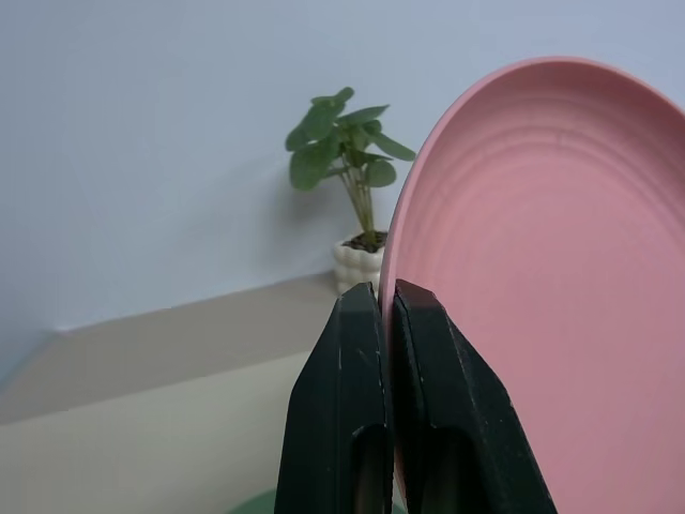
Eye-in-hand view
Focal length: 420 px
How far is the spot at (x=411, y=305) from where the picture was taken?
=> Approximately 8.0 cm.
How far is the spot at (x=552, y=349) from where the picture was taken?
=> Approximately 13.6 cm.
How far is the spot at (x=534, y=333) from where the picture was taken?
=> Approximately 13.5 cm.
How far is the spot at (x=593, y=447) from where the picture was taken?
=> Approximately 13.3 cm.
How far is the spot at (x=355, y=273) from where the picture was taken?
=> Approximately 60.4 cm.
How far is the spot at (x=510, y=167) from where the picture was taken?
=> Approximately 14.7 cm.
